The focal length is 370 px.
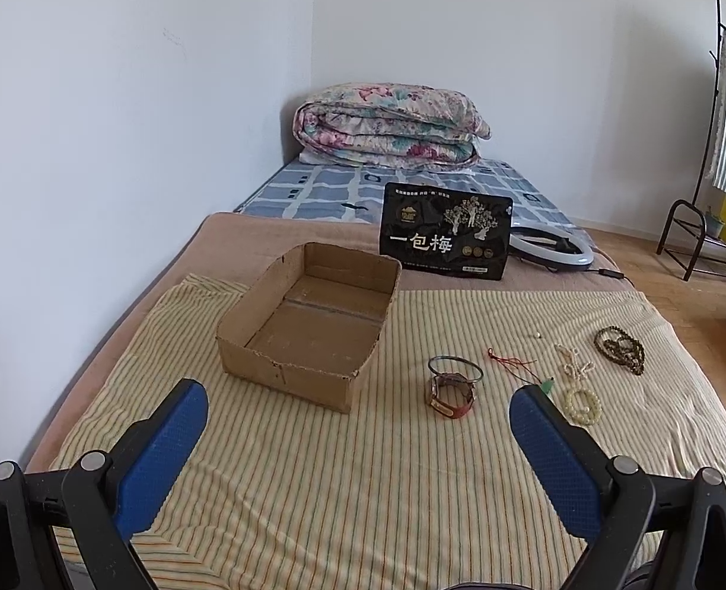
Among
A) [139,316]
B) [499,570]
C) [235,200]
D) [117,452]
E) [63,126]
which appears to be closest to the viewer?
[117,452]

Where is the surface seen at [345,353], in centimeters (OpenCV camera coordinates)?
(-2.2, 7.4, 45.8)

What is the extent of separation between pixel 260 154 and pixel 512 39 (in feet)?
4.509

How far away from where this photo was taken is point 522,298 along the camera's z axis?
595 millimetres

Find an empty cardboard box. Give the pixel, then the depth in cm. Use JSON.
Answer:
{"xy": [308, 332], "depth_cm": 48.7}

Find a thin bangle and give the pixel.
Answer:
[455,367]

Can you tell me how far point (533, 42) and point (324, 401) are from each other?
191.2 centimetres

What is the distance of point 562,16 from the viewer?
4.096ft

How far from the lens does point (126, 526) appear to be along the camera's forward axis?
0.180 feet

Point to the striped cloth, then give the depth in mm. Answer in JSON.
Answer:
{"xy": [330, 477], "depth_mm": 320}

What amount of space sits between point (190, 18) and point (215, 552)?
0.822 metres

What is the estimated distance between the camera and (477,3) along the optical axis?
4.224ft

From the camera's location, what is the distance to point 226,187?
85.4cm

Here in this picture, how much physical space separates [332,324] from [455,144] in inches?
42.62

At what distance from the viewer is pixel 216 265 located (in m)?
0.627

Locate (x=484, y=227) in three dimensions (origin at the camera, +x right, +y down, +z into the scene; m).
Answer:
(0.219, -0.119, 0.623)

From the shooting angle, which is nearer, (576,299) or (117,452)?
(117,452)

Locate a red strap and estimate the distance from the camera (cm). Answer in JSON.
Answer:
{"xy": [452, 398], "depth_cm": 41.1}

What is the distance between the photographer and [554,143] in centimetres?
164.8

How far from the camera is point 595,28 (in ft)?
4.079

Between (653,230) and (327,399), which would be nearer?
(327,399)
